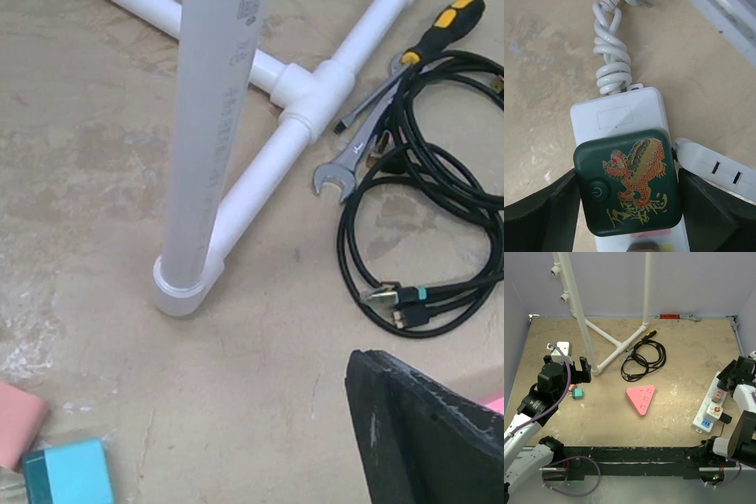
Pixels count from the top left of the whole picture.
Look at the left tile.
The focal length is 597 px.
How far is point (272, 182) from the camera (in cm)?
41.8
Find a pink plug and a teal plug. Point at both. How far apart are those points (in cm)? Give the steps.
Pink plug: at (17, 424), depth ≈ 33.2 cm
Teal plug: at (64, 482), depth ≈ 32.2 cm
Difference in the image plane ≈ 4.1 cm
Depth difference = 33.2 - 32.2 = 1.0 cm
Distance = sqrt(difference in the image plane^2 + depth difference^2) = sqrt(4.1^2 + 1.0^2) = 4.2 cm
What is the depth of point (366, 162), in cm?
46.2
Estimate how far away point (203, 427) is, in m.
0.370
